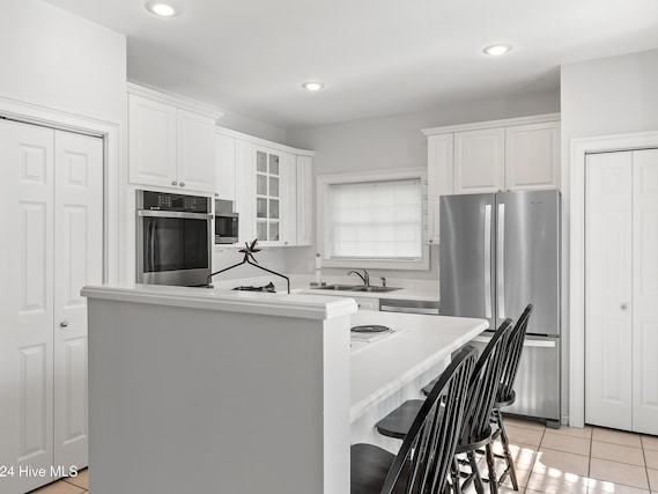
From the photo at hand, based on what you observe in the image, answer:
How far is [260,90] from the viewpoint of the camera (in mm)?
4283

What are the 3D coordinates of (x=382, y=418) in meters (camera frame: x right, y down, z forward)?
(0.25, 0.80, 2.33)

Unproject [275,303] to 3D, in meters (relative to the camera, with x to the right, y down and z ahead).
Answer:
(-0.14, 0.15, 1.35)

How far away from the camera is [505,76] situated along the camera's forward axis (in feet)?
12.8

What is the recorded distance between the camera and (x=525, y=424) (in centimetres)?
371

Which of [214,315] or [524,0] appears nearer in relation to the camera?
[214,315]

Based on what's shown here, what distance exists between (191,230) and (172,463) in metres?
2.42

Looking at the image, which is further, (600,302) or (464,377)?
(600,302)

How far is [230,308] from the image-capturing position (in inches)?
56.8

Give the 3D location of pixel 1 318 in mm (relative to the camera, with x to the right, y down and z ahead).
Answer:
(-1676, 368, 2599)

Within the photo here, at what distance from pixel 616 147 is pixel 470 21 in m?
1.46

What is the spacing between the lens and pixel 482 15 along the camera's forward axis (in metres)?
2.85

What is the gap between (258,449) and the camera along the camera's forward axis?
1.39 metres

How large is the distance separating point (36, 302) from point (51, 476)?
0.98 meters

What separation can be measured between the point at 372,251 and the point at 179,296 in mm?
3857

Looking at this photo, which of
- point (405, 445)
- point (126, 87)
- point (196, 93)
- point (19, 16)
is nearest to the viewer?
point (405, 445)

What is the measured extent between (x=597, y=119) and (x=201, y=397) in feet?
11.1

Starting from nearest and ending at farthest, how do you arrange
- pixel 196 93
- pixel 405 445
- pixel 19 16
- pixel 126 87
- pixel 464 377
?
1. pixel 405 445
2. pixel 464 377
3. pixel 19 16
4. pixel 126 87
5. pixel 196 93

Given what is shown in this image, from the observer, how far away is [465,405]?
1746 mm

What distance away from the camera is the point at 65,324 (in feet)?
9.46

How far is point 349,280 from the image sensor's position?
5.39 metres

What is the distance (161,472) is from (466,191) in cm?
347

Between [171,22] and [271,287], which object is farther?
[271,287]
